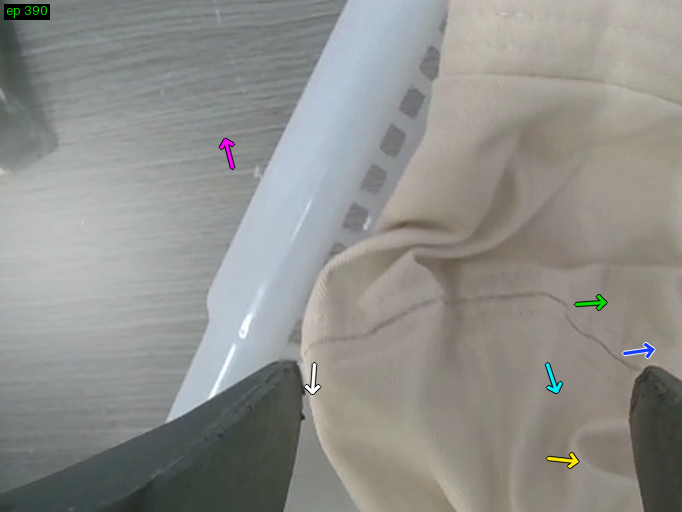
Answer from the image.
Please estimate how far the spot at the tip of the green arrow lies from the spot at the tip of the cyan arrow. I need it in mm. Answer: about 28 mm
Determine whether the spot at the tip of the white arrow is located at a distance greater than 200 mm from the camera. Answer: nope
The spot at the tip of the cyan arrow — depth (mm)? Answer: about 171 mm
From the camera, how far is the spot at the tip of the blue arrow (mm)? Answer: about 179 mm
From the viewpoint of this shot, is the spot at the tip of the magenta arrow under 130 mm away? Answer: nope
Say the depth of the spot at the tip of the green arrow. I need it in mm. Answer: about 180 mm
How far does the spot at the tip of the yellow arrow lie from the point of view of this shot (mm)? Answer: about 163 mm
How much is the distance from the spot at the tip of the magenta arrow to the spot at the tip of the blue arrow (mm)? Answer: about 187 mm
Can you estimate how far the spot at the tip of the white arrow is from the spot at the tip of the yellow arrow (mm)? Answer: about 64 mm
